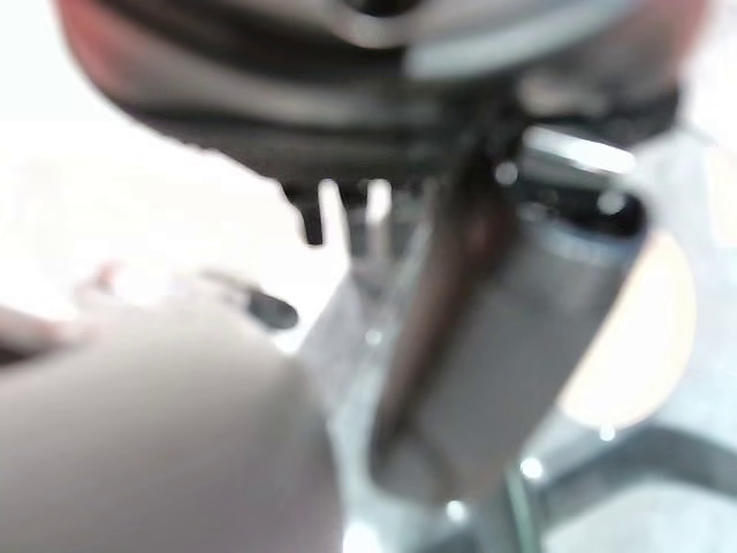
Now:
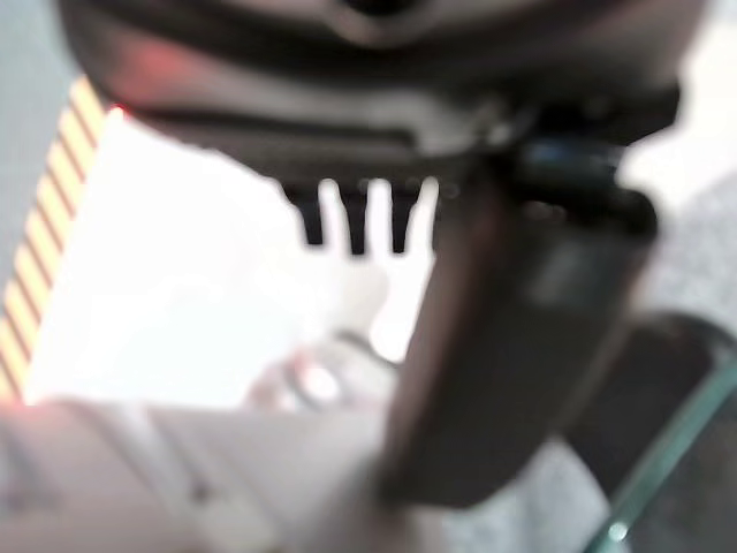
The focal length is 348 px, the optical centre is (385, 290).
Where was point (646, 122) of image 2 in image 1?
on the gripper
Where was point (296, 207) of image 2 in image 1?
on the gripper
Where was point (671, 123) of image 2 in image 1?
on the gripper
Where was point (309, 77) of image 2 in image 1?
on the gripper
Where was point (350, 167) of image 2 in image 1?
on the gripper
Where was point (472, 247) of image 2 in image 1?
on the gripper
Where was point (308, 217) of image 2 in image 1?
on the gripper
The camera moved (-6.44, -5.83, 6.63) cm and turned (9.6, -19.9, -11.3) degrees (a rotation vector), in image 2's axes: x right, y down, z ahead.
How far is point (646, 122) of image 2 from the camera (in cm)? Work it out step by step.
Same point in image 1: it moves with the camera, so can't triangulate
Depth ≈ 4.9 cm
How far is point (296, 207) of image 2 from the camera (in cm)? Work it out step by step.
Same point in image 1: it moves with the camera, so can't triangulate
Depth ≈ 12.6 cm
